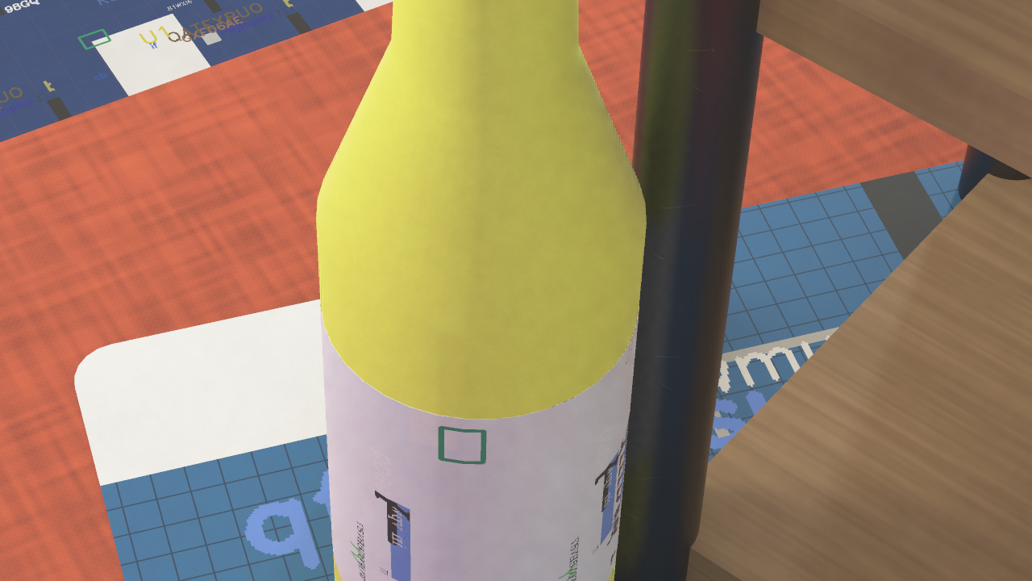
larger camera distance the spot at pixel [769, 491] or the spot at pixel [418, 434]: The spot at pixel [769, 491]
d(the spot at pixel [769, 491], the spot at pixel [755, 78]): 6 in
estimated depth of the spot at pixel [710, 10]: 17 in
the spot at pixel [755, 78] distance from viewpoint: 18 in
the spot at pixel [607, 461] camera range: 19 in
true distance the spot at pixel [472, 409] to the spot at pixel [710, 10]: 3 in
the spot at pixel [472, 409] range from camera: 18 in
